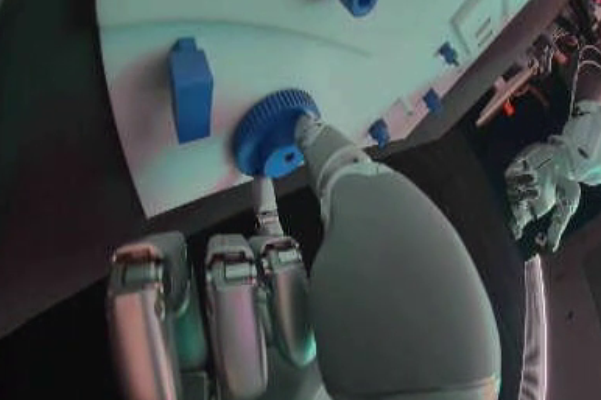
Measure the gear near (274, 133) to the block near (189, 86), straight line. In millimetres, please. Around 69 mm, point to point.
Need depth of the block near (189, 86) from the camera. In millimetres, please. I'd estimate 49 mm.
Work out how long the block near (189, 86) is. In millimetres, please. My estimate is 30 mm.
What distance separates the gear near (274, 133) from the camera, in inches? Depth: 4.6 in.
